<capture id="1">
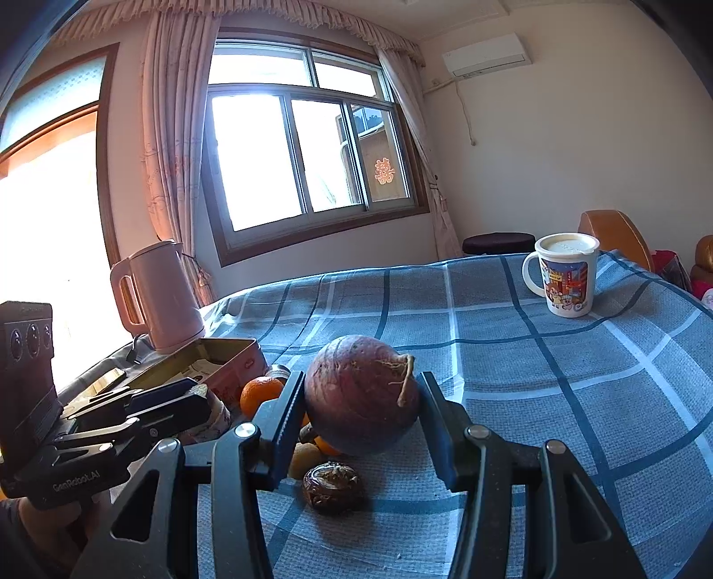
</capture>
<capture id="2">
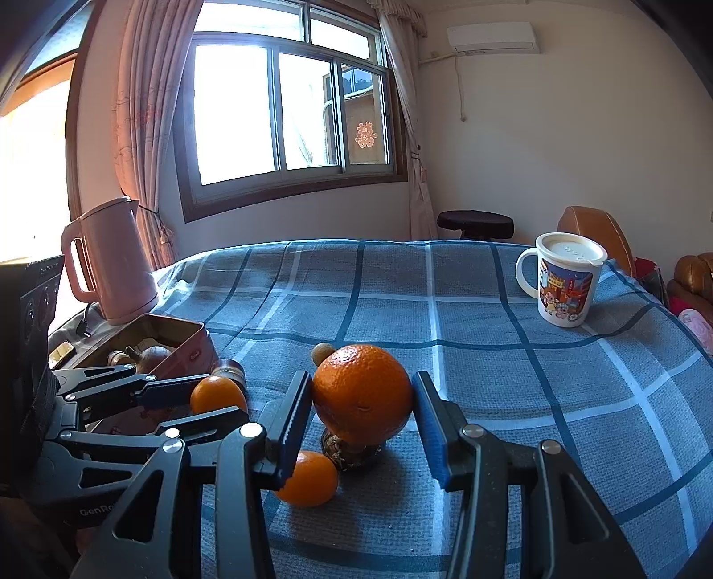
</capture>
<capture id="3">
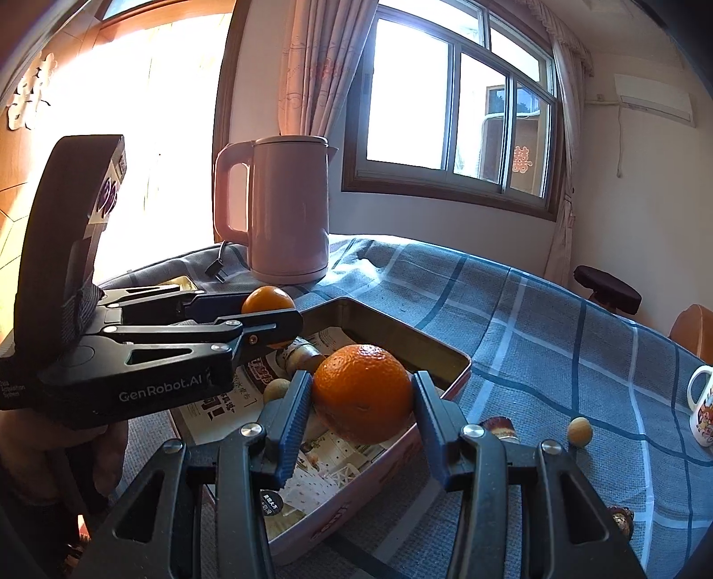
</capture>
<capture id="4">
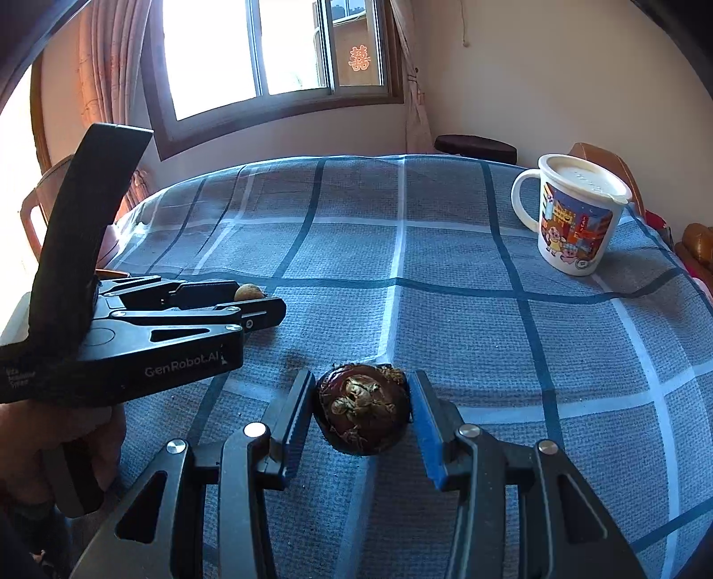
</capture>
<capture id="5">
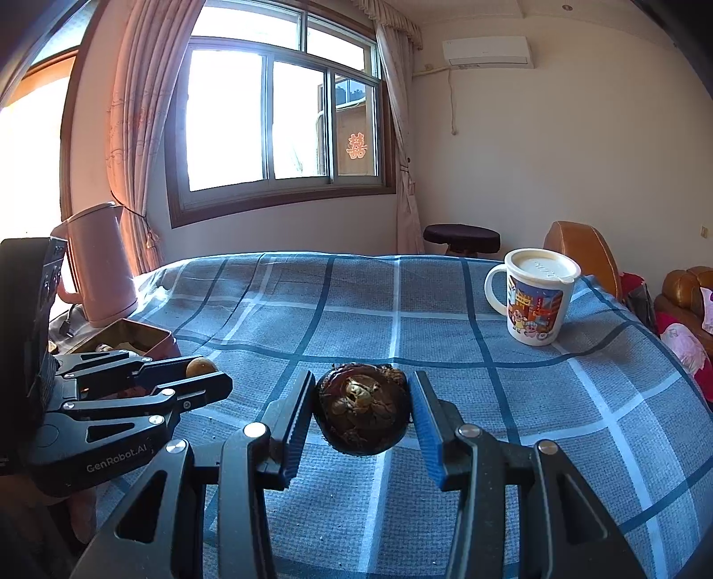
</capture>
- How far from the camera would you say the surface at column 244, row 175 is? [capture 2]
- 1.271 m.
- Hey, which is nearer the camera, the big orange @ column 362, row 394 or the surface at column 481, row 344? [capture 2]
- The big orange @ column 362, row 394.
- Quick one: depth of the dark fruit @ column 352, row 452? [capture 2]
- 0.149 m.
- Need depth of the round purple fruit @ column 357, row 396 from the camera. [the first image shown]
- 0.090 m.
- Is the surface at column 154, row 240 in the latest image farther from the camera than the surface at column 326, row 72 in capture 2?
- Nope.
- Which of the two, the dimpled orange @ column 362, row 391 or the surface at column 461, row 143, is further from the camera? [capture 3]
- The surface at column 461, row 143.
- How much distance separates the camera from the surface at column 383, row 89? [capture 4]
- 1.647 m.
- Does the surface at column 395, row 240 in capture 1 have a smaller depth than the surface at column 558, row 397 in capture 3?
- Nope.
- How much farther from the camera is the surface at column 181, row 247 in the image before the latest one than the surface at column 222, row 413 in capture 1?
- 0.155 m.
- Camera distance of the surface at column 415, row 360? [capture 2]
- 0.257 m.
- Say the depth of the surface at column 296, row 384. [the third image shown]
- 0.105 m.
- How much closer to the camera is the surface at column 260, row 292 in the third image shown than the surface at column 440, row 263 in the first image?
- 0.302 m.
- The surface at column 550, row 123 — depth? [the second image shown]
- 1.399 m.
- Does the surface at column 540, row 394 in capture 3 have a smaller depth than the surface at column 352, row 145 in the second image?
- Yep.
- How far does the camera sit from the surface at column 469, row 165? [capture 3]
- 1.413 m.
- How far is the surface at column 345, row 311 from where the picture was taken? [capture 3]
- 0.289 m.
